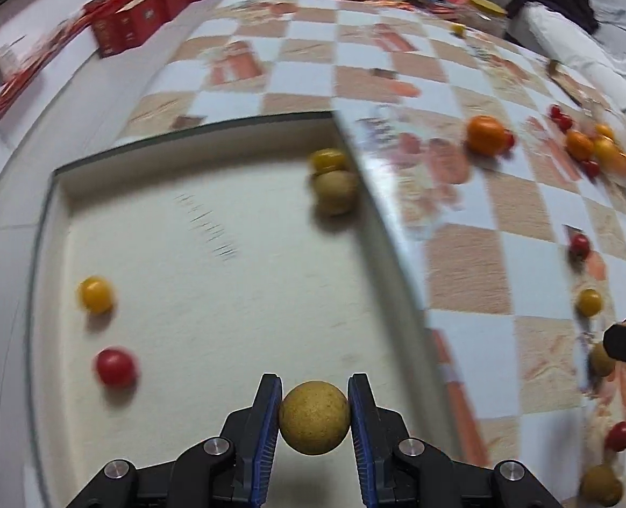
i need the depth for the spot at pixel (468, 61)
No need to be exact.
The distance from the camera to the spot at pixel (468, 61) comes out to 355 millimeters.
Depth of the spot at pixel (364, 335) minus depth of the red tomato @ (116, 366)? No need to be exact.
The depth of the spot at pixel (364, 335) exceeds that of the red tomato @ (116, 366) by 37 millimeters.
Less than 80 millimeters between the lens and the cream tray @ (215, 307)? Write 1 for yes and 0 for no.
0
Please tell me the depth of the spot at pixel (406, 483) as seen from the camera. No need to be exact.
The spot at pixel (406, 483) appears at a camera distance of 60 millimeters.
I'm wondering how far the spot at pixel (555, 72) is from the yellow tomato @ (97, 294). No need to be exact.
The actual distance between the yellow tomato @ (97, 294) and the spot at pixel (555, 72) is close to 669 millimeters.
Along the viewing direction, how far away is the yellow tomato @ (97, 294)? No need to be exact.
In this image, the depth of the yellow tomato @ (97, 294) is roughly 156 millimeters.
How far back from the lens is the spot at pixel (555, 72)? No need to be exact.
From the lens, the spot at pixel (555, 72) is about 388 millimeters away.
